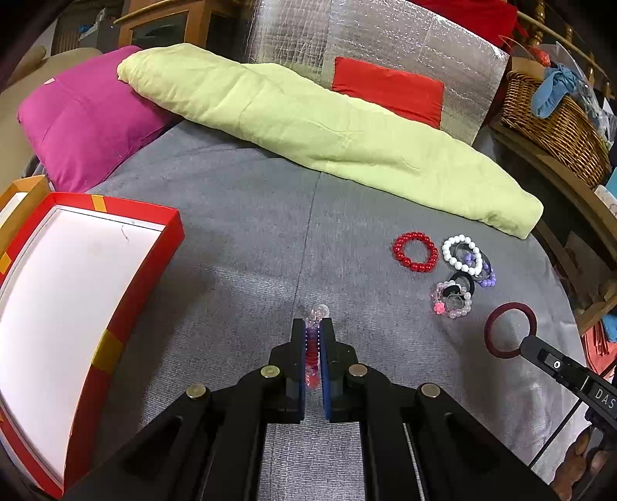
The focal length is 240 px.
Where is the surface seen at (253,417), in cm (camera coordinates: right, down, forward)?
(-1.6, 4.5, 5.7)

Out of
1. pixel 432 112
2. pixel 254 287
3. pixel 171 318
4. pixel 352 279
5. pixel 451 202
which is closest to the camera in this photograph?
pixel 171 318

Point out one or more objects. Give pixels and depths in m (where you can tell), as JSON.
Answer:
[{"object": "wicker basket", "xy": [555, 120]}, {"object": "pale pink bracelet", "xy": [451, 301]}, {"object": "long green pillow", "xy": [328, 131], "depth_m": 0.293}, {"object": "red cushion", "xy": [386, 91], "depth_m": 0.613}, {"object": "open red box", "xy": [170, 239], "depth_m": 0.170}, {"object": "magenta cushion", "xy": [85, 127]}]

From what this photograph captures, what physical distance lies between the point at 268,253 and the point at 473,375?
0.725 feet

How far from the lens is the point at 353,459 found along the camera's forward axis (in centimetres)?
10.8

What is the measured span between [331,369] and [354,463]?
0.09 m

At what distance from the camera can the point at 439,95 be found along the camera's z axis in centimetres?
59.9

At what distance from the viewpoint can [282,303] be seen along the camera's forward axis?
0.18m

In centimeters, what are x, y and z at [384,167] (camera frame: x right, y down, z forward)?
(11.7, -14.9, 32.9)

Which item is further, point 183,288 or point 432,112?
point 432,112

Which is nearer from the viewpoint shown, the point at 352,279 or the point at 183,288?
the point at 183,288

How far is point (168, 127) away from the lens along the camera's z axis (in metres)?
0.33

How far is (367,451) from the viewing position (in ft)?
0.15

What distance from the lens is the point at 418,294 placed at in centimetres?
20.9

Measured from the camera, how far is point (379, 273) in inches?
8.60

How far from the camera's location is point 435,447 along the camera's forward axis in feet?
0.14

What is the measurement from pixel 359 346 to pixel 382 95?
2.660 feet

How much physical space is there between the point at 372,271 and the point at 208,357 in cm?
16.0
